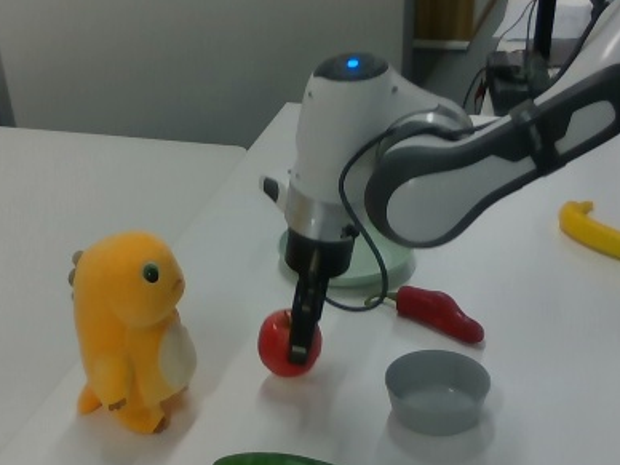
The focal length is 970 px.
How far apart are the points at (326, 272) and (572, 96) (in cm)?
32.2
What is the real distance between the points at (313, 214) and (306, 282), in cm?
8.9
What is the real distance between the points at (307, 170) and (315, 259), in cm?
10.4
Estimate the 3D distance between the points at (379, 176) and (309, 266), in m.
0.181
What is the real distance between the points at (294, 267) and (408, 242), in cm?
18.2
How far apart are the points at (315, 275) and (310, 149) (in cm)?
15.0
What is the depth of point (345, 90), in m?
0.916
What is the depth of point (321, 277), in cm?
105.8
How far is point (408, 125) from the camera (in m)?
0.928
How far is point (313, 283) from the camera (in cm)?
106.4
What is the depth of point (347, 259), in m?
1.059
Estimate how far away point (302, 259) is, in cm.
105.1
